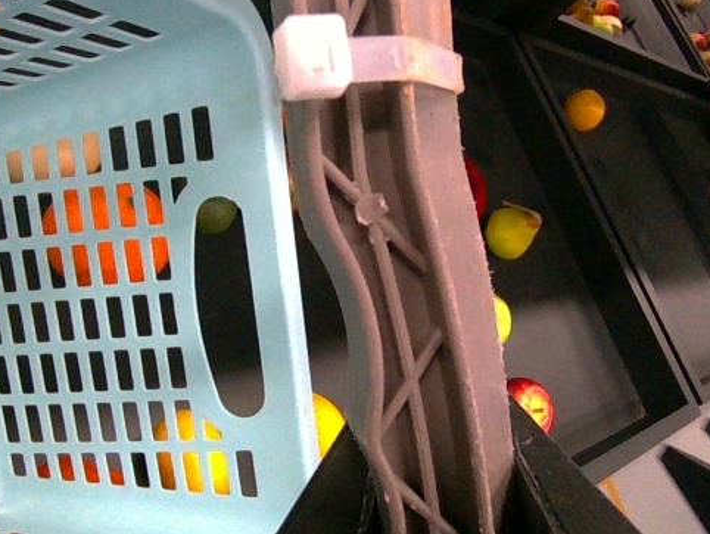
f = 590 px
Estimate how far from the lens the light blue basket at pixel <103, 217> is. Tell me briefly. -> About 28.7 cm from the camera.
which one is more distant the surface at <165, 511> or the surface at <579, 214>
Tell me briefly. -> The surface at <579, 214> is further.
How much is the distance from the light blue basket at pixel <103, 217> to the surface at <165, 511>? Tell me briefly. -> About 14.9 cm, straight-line.
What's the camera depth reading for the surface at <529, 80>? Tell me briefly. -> The depth is 99.7 cm.
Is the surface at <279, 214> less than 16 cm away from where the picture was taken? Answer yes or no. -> no
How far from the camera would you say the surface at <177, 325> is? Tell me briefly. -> 28.3 cm.
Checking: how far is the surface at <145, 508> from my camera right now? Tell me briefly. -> It's 29.9 cm away.
